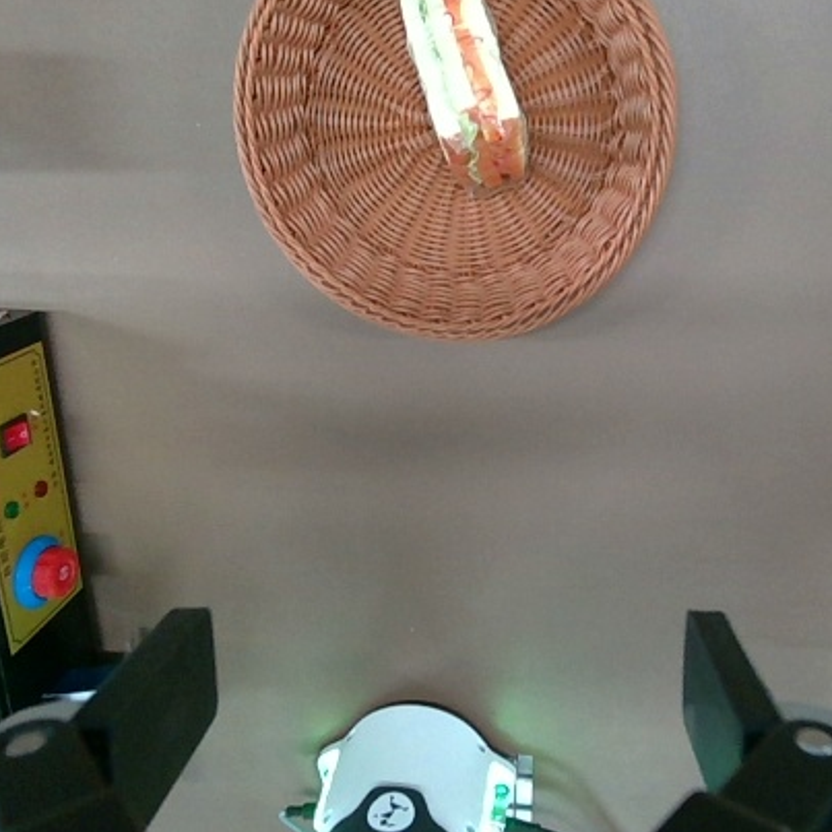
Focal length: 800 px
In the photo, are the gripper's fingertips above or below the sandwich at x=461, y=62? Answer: below
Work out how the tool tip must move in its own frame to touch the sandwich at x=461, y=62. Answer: left: 1.7 cm; up: 17.6 cm; forward: 33.5 cm
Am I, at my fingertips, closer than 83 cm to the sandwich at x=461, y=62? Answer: yes
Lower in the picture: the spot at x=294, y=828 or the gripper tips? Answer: the spot at x=294, y=828
